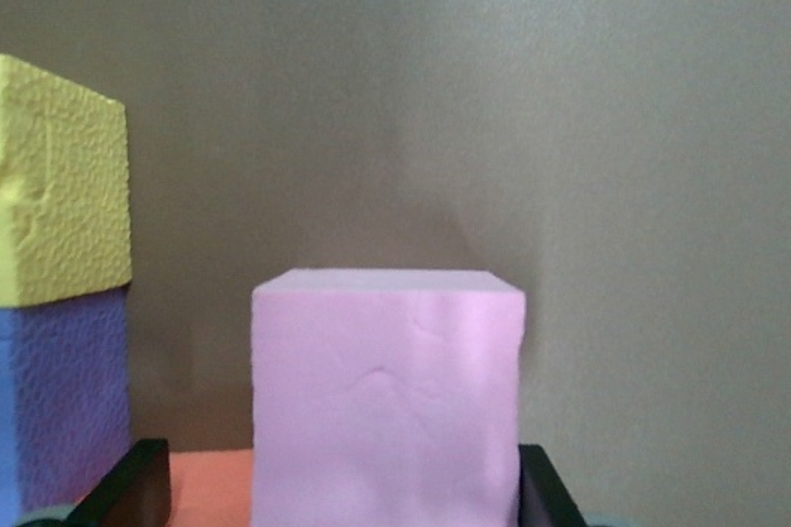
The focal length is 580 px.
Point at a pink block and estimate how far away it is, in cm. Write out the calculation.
Pixel: (384, 368)
Endpoints: (254, 409), (517, 409)
Span in the image = 517 - 254 = 263 px
Real span ≈ 5.9 cm
Distance from the camera = focal length * real span / span in the image = 580 * 5.9 / 263 = 13.0 cm
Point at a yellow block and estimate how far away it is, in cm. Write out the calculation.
Pixel: (11, 213)
Endpoints: (12, 57), (12, 307)
Span in the image = 307 - 57 = 250 px
Real span ≈ 5.8 cm
Distance from the camera = focal length * real span / span in the image = 580 * 5.8 / 250 = 13.5 cm
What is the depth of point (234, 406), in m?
0.194
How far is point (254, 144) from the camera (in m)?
0.187
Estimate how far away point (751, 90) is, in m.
0.181
